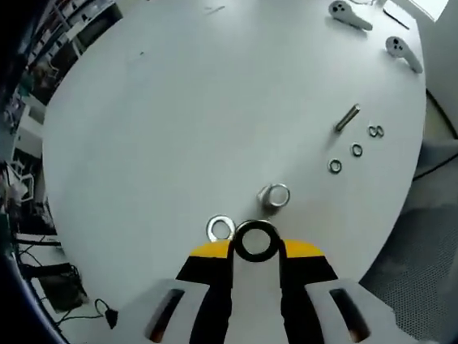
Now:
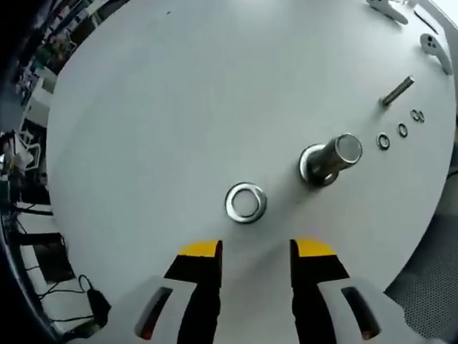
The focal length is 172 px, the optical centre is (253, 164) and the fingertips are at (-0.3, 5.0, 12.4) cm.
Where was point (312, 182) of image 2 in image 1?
[270, 210]
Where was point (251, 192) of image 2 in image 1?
[224, 223]
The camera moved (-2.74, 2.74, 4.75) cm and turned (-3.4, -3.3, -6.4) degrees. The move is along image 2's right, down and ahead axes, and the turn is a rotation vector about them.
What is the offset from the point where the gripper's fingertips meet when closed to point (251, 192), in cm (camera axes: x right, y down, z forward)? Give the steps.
In image 1: (224, 223)
Lens distortion: too large to triangulate
Depth by eye ≈ 14.9 cm
Right of the camera = (x - centre x) · depth / focal length = (251 - 253) · 14.9 / 172 = -0.2 cm
Down from the camera = (y - centre y) · depth / focal length = (192 - 164) · 14.9 / 172 = 2.4 cm
Offset = (right, down, depth) - fingertips = (-0.2, 2.4, 14.9) - (-0.3, 5.0, 12.4) = (0.1, -2.6, 2.5) cm
Would closing now pinch that exact spot? no
